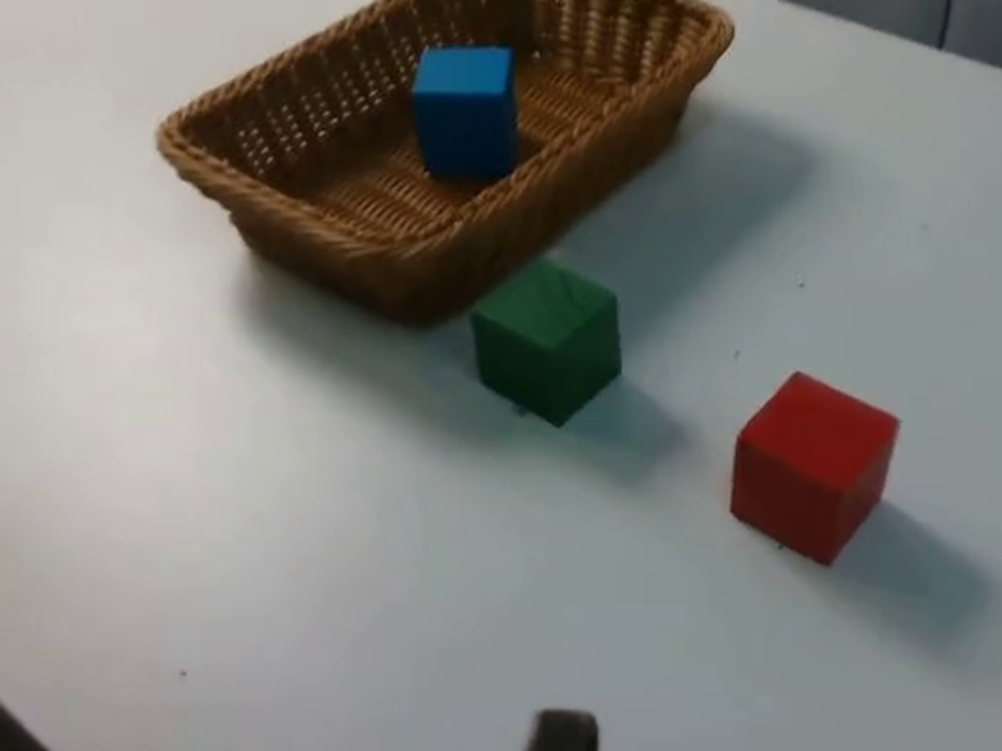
1. If the robot picked up the green cube at <548, 334>, which horizontal direction would it need to carry it to reach the basket at <299, 146>?
left
2. Pretend the robot grabs the red cube at <816, 451> and brings it to the blue cube at <463, 95>. Does the gripper carry it left or right in the frame?
left
3. On screen, is the green cube at <548, 334> positioned down or up compared with the red cube at <816, 451>?
up
4. Up or down in the image: which way must the green cube at <548, 334> move to reach the blue cube at <463, 95>?
up
